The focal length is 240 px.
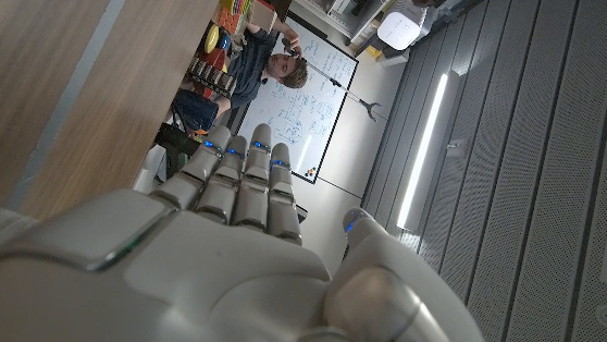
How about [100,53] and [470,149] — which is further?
[470,149]

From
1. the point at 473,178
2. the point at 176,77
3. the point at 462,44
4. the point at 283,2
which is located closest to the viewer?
the point at 176,77

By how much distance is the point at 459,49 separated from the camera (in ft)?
6.810

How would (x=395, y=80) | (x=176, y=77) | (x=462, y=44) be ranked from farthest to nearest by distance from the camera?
(x=395, y=80), (x=462, y=44), (x=176, y=77)

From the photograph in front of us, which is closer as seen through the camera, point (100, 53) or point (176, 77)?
point (100, 53)

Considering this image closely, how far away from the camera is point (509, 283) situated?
1.164m

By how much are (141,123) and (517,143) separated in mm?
1758

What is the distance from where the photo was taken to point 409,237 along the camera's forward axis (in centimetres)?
180.3

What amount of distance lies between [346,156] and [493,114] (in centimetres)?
122.6

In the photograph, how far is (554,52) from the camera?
1.372m

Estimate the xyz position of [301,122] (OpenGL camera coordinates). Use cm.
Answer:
(-1.9, 39.5, -212.0)

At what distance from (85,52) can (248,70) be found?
55.43 inches

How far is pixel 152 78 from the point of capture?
34.2cm

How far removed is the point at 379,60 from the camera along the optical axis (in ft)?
8.558

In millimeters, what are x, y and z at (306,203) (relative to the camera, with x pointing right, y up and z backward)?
(22, -291, -2366)

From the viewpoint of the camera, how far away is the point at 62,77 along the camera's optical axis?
0.190 meters

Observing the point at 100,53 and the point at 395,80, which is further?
the point at 395,80

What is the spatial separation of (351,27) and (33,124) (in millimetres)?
2527

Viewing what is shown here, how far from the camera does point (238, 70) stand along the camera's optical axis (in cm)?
146.2

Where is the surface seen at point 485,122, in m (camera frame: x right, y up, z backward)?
(1.176, 0.290, -1.596)

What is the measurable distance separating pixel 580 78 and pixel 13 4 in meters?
1.891

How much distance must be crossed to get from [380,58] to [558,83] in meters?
1.544

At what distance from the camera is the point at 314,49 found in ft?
7.131
